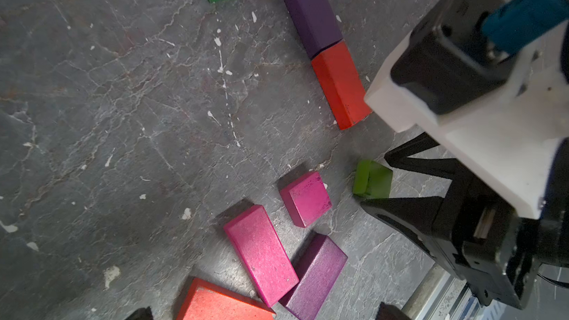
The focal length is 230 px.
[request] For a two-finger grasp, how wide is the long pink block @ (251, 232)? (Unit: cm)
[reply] 2.9 centimeters, roughly.
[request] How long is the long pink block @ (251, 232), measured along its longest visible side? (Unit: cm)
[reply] Estimated 6.2 centimeters.
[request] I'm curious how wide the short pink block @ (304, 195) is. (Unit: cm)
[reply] Approximately 3.3 centimeters.
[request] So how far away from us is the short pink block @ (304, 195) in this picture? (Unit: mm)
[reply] Looks like 174 millimeters.
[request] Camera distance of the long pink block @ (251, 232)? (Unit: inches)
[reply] Somewhere near 6.1 inches.
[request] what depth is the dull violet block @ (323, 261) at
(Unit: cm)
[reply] 18.1 centimeters, roughly.
